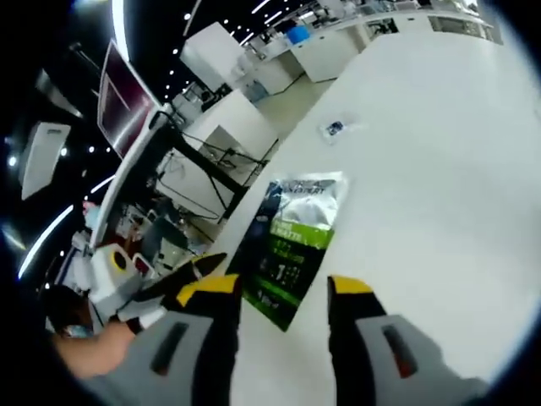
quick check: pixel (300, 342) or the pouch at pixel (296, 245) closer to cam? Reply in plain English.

The closer one is pixel (300, 342).

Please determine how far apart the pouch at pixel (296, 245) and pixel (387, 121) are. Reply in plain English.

approx 18.1 cm

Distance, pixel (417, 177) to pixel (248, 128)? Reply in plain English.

Close to 175.2 cm.

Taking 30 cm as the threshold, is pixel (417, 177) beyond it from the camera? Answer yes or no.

No

